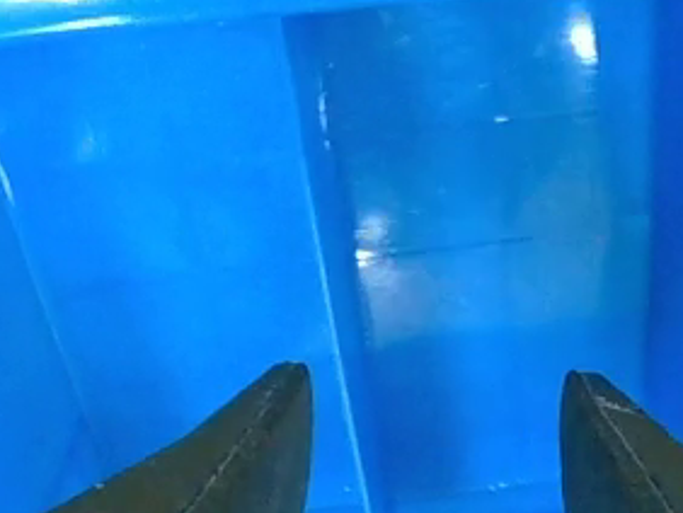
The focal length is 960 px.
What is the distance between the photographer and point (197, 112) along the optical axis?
0.769ft

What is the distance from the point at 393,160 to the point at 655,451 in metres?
0.147

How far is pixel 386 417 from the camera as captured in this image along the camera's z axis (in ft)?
0.930

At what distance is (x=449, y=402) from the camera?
0.279m

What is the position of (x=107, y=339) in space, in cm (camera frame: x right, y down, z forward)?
(-6.3, 2.3, 26.8)

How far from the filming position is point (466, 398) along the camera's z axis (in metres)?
0.278

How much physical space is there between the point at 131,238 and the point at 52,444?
0.058 metres

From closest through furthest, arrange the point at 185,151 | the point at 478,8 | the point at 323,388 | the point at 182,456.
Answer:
the point at 182,456 → the point at 478,8 → the point at 185,151 → the point at 323,388

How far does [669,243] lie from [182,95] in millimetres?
125

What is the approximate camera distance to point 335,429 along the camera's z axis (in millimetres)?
278

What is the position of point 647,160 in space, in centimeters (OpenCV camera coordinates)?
(7.8, -2.5, 23.7)

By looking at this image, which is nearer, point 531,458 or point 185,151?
point 185,151

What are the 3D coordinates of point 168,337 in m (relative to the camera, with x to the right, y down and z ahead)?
(-0.047, 0.022, 0.268)

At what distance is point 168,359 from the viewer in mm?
272

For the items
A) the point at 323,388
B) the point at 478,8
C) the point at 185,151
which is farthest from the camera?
the point at 323,388

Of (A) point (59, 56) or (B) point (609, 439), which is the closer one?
(B) point (609, 439)

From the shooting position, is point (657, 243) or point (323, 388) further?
point (323, 388)

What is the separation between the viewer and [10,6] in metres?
0.136

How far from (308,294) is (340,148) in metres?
0.043

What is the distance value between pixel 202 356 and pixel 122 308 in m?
0.026

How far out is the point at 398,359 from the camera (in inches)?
10.70

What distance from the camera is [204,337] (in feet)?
0.880

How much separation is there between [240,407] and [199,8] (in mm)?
56
